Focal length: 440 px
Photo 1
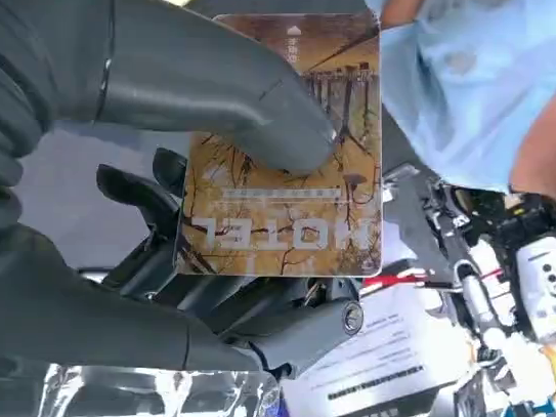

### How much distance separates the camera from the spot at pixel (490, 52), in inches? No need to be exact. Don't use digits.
Twenty-three inches.

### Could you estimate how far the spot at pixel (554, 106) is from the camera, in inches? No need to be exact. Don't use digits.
Twenty-two inches.

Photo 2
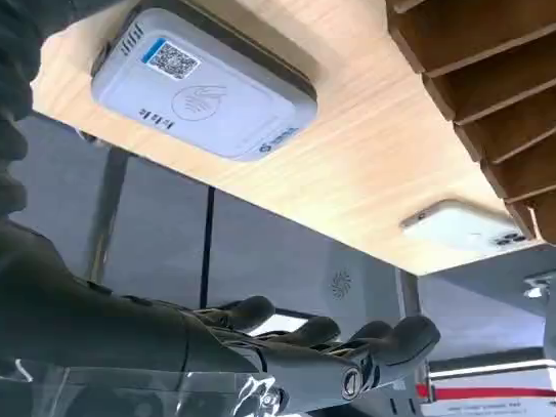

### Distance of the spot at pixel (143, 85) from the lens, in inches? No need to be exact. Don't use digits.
Eleven inches.

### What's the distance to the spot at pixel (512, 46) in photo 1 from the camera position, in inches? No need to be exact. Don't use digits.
Twenty-two inches.

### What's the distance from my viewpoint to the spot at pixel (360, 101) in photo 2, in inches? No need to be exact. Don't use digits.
Twelve inches.

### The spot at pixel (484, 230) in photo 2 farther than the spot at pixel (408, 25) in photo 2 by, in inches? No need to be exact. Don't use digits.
Thirteen inches.

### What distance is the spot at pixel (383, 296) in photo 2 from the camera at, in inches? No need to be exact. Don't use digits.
Fifty-five inches.

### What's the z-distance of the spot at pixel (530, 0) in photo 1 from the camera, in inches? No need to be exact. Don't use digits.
Twenty-two inches.

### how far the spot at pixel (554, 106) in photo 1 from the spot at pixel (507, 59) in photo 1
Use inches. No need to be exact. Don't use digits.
Four inches.

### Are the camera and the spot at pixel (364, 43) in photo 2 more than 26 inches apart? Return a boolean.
False

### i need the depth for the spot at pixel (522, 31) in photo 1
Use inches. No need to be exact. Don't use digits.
Twenty-two inches.

